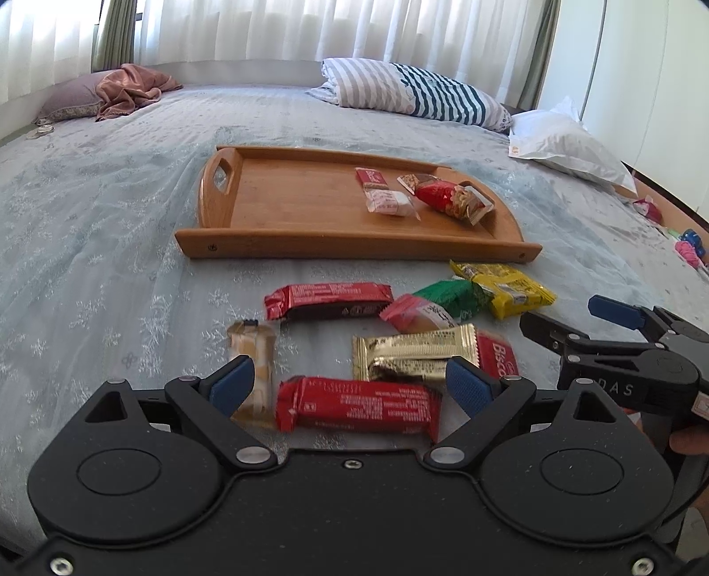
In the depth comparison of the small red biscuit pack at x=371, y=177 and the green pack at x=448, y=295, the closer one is the green pack.
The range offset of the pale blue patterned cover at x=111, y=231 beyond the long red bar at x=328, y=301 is 3.5 centimeters.
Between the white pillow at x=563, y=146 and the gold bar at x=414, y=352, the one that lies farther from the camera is the white pillow.
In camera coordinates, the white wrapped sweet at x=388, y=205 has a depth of 33.9 centimeters.
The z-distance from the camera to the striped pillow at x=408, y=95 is 112.8 centimeters.
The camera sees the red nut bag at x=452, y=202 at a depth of 36.2 centimeters.
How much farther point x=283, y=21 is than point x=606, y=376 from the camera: 108.0 centimeters.
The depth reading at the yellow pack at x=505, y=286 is 25.7 centimeters.
